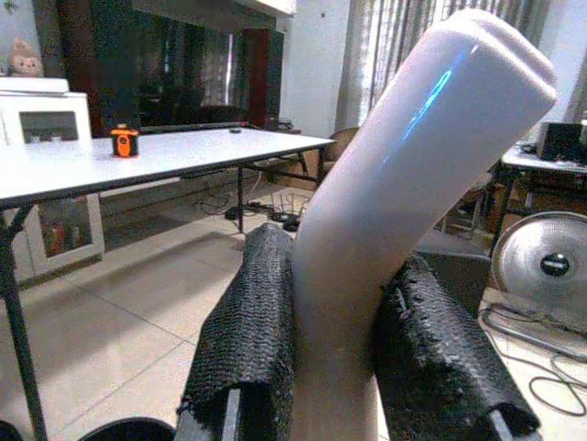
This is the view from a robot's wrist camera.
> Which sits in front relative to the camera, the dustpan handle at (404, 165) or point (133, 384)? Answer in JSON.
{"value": "dustpan handle at (404, 165)"}
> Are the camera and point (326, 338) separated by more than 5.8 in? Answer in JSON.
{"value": false}
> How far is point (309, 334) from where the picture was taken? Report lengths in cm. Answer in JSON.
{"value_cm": 7.9}
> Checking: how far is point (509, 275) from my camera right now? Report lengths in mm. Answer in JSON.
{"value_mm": 1504}
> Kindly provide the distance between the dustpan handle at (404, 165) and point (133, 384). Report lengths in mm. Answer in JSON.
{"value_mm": 1301}
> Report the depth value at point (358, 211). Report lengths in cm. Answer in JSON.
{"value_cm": 6.9}
